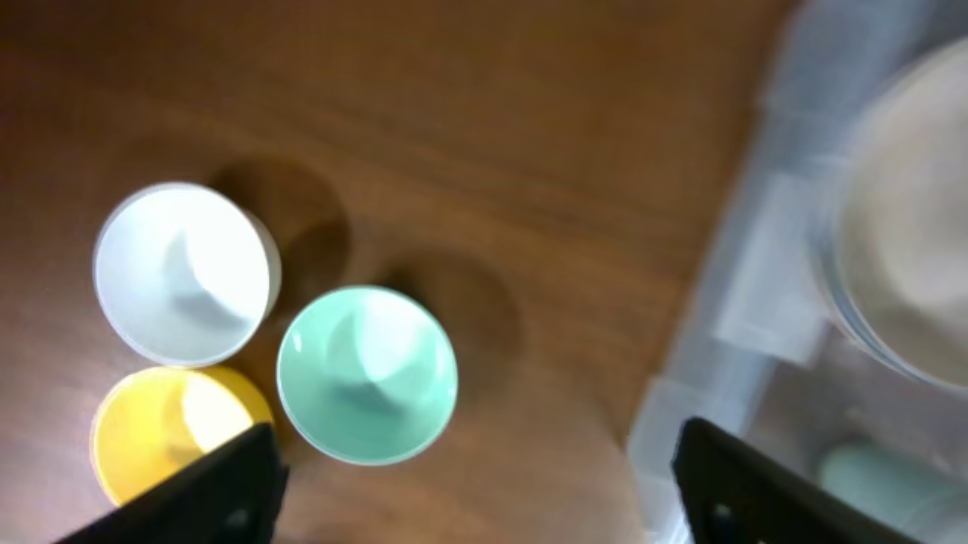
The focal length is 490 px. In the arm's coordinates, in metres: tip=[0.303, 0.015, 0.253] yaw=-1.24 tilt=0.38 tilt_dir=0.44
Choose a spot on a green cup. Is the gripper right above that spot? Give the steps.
Green cup: at (368, 363)
Where the gripper would land: (500, 291)
Gap right in the picture ≈ -0.098 m
Gap up in the picture ≈ -0.055 m
Picture right, in the arm's axes = (cos(yaw), sin(yaw)) = (cos(-1.24), sin(-1.24)) = (0.325, -0.946)
Picture up, in the arm's axes = (-sin(yaw), cos(yaw)) = (0.946, 0.325)
Move = gap right * picture right + gap up * picture up = -0.098 * (0.325, -0.946) + (-0.055) * (0.946, 0.325) = (-0.084, 0.075) m
Goal = tip + move = (0.303, 0.015) + (-0.084, 0.075) = (0.219, 0.090) m
Length of the move = sqrt((-0.084)^2 + 0.075^2) = 0.113 m
Lined up (within 0.02 m)? 0.113 >= 0.02, so no
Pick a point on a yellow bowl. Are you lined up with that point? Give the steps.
Yellow bowl: at (176, 410)
Where the gripper would land: (500, 291)
Gap right in the picture ≈ -0.248 m
Gap up in the picture ≈ -0.095 m
Picture right, in the arm's axes = (cos(yaw), sin(yaw)) = (cos(-1.24), sin(-1.24)) = (0.325, -0.946)
Picture up, in the arm's axes = (-sin(yaw), cos(yaw)) = (0.946, 0.325)
Move = gap right * picture right + gap up * picture up = -0.248 * (0.325, -0.946) + (-0.095) * (0.946, 0.325) = (-0.170, 0.204) m
Goal = tip + move = (0.303, 0.015) + (-0.170, 0.204) = (0.133, 0.219) m
Length of the move = sqrt((-0.170)^2 + 0.204^2) = 0.266 m
Lined up (within 0.02 m)? 0.266 >= 0.02, so no
